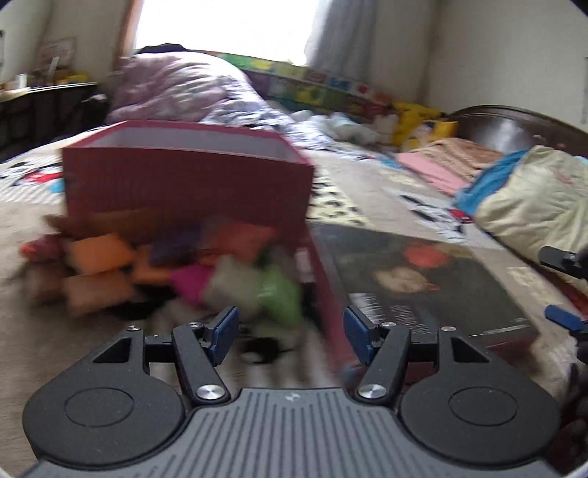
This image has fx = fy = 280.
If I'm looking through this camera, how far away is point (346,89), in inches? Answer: Its depth is about 62.6 inches.
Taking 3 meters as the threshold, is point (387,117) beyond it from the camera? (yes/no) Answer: no
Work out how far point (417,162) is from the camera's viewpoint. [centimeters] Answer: I'd say 107.6 centimeters.
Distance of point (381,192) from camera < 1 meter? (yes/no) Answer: yes
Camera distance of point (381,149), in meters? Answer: Roughly 1.459 meters from the viewpoint.
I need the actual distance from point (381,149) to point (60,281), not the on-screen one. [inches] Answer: Somewhere around 62.5 inches.
